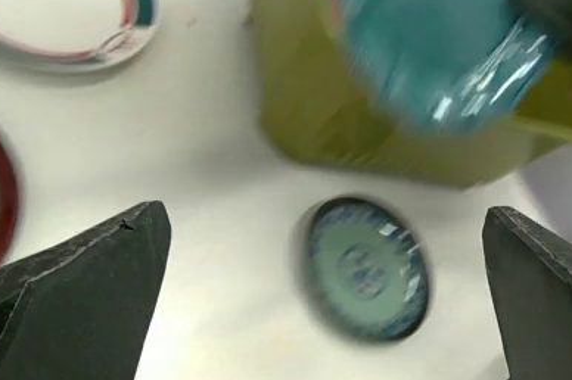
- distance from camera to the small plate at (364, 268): 57 centimeters
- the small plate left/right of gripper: right
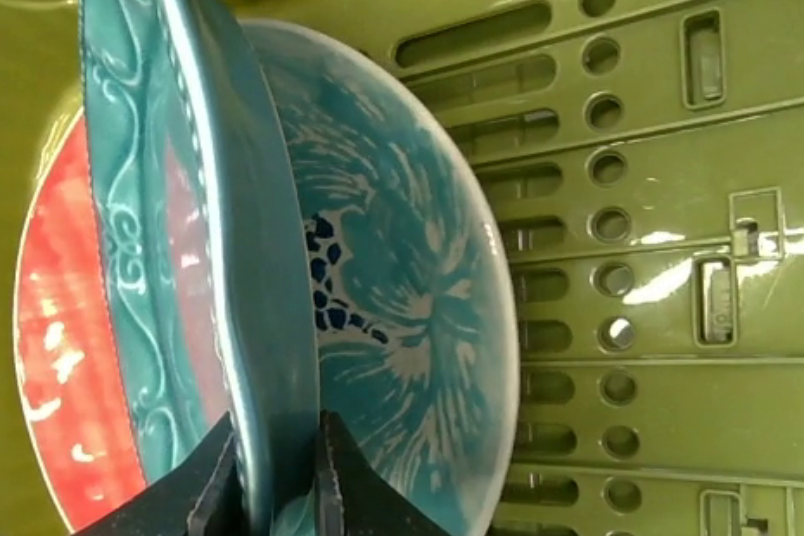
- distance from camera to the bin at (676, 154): 18 centimeters
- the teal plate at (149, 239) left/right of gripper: left
